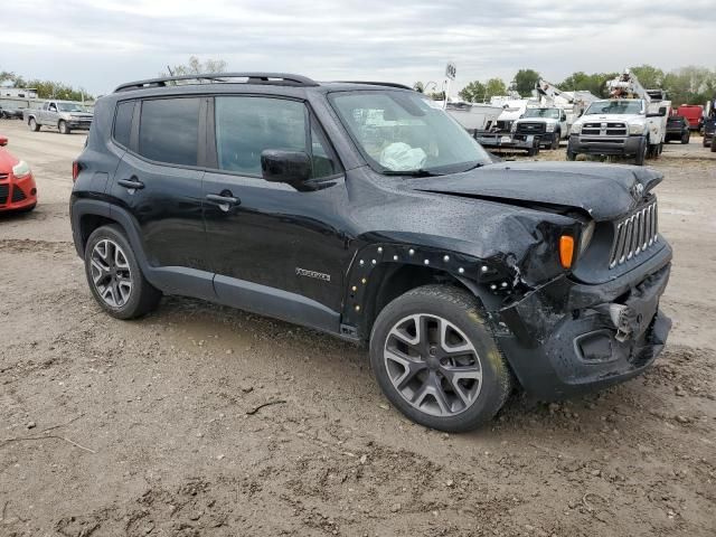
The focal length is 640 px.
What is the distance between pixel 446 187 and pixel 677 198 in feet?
34.6

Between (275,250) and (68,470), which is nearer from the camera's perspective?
(68,470)

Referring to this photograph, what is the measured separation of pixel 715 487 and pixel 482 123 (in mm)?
24619

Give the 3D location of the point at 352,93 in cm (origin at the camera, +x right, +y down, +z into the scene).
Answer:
(-3, -112, 408)

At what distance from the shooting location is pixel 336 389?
3.98m

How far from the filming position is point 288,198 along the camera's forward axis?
12.5 feet

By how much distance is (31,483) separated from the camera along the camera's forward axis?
3.01 meters

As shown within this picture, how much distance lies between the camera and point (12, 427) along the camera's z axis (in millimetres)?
3494

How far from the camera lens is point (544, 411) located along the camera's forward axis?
3682mm

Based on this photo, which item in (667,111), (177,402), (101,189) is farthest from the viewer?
(667,111)

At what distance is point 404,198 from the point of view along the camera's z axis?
3.44 metres

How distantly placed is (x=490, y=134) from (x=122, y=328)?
1429cm

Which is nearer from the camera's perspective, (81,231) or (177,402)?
(177,402)

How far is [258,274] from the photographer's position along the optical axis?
13.3 feet

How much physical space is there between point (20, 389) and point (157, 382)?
2.66 feet

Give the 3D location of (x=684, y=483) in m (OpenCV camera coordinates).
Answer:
(1.53, 1.01, 3.00)

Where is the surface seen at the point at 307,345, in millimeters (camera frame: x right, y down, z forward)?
(-371, 558, 4656)

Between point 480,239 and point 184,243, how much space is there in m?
2.23

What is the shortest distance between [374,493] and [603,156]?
19.6 meters

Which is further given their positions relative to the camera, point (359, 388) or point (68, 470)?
point (359, 388)

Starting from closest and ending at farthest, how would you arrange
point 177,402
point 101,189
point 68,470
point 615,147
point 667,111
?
point 68,470 < point 177,402 < point 101,189 < point 615,147 < point 667,111

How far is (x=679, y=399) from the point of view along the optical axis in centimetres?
382

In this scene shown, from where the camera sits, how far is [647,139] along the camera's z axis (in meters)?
19.1
